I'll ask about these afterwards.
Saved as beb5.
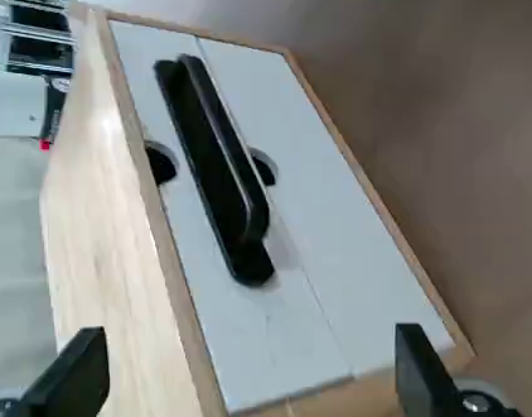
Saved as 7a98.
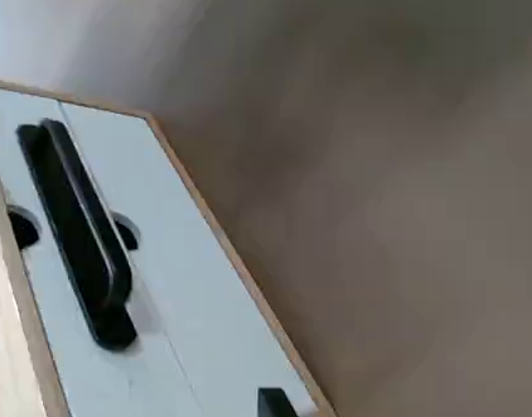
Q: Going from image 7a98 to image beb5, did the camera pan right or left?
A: left
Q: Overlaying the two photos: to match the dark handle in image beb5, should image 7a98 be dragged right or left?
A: right
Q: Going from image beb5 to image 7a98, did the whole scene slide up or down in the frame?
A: down
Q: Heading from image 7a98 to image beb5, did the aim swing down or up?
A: down
